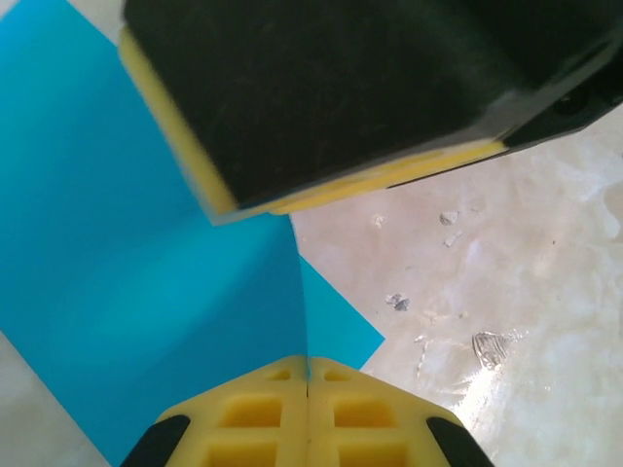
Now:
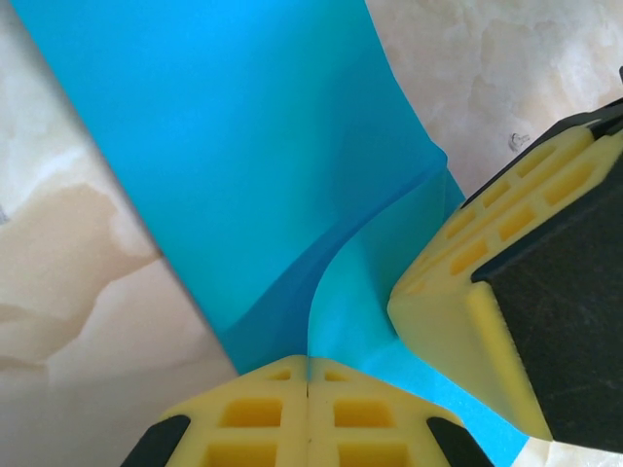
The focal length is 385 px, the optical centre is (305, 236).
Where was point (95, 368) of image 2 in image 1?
out of view
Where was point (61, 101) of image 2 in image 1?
out of view
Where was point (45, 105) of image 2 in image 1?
out of view
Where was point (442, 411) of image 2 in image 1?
on the gripper
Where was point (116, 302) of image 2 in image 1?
out of view
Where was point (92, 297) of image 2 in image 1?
out of view
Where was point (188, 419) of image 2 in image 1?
on the gripper
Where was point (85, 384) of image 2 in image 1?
out of view
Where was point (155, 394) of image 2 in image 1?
out of view
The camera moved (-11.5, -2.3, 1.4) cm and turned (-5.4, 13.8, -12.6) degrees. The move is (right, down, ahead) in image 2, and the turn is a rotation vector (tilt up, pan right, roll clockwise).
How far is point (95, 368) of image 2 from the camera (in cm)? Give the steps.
Same point in image 1: out of view, so can't triangulate
Depth by eye ≈ 8.0 cm
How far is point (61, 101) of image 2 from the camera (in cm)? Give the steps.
Same point in image 1: out of view, so can't triangulate
Depth by eye ≈ 8.6 cm
